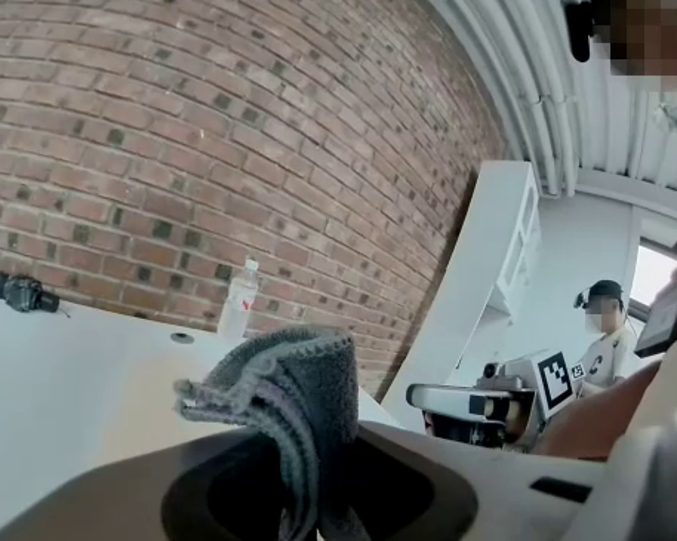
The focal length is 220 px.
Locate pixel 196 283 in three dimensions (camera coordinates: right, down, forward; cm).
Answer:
(-37.3, 2.5, 52.3)

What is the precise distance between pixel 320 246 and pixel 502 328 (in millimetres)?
1536

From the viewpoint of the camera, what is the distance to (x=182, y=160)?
1.485 feet

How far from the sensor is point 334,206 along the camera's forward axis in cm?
73.0

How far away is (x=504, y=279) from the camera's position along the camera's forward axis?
3.185 ft

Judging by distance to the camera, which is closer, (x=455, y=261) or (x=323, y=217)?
(x=323, y=217)

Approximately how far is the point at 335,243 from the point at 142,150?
1.980 ft

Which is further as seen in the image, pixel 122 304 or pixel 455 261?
pixel 455 261

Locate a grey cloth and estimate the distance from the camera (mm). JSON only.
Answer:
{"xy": [283, 390], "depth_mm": 62}

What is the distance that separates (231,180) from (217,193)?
0.052 m

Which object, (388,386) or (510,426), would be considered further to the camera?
(388,386)

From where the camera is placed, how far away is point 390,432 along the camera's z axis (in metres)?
0.075

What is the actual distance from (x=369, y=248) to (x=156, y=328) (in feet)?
2.413

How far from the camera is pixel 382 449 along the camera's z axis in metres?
0.060

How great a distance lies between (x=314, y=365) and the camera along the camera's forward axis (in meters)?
0.066

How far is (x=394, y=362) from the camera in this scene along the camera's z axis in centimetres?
115.8

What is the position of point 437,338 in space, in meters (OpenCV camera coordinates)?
(0.483, 0.313, 1.005)

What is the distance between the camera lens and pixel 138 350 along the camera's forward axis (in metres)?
0.321
